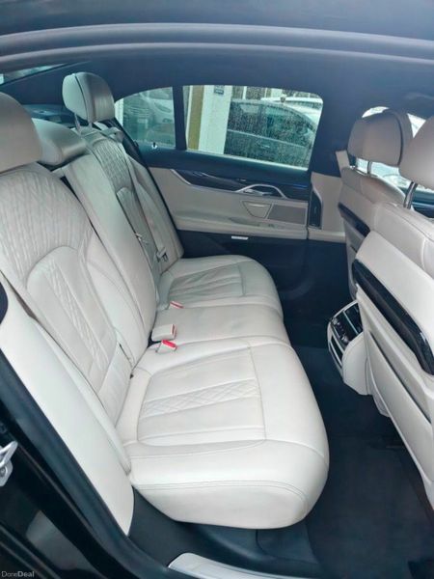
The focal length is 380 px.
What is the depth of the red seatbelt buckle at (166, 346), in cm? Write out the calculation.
Opposite edges: (157, 347), (177, 346)
Actual span ≈ 6.5 cm
Span in the image = √((177 - 157)² + (347 - 346)²) = 20 px
Depth = focal length · actual span / span in the image = 380 · 6.5 / 20 = 123.5 cm
